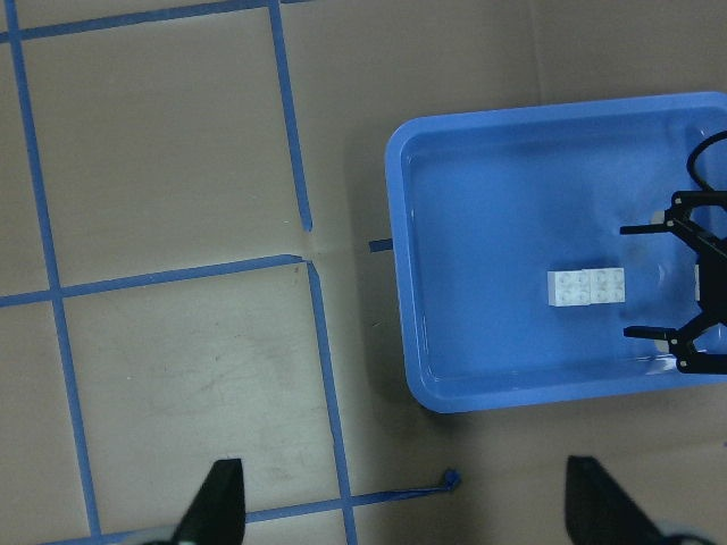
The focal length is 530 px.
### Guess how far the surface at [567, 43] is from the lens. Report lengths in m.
0.500

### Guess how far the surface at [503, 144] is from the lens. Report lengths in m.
0.499

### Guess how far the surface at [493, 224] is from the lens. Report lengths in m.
0.502

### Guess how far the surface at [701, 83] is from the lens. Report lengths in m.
0.504

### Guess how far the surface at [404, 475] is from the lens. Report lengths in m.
0.509

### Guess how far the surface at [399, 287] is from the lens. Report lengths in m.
0.471

